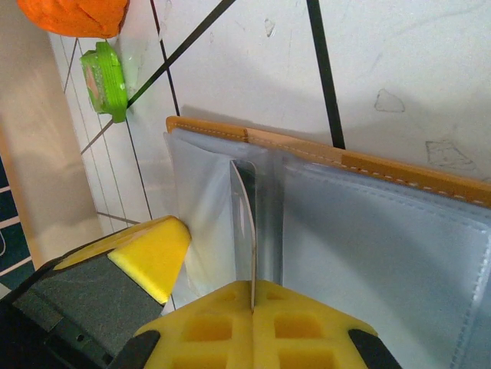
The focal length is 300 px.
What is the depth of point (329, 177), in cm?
8.5
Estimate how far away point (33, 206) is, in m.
0.530
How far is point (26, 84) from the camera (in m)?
0.519
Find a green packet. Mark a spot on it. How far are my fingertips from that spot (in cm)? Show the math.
Where the fingertips would meet: at (251, 299), depth ≈ 9.3 cm
Green packet: at (101, 65), depth ≈ 20.9 cm
Ahead = object depth - fingertip depth = 20.9 - 9.3 = 11.6 cm
Right of the fingertips ≈ -10.2 cm
Down from the fingertips ≈ -11.9 cm
Distance = √(ahead² + right² + down²) = √(11.6² + (-10.2)² + (-11.9)²) = 19.5 cm
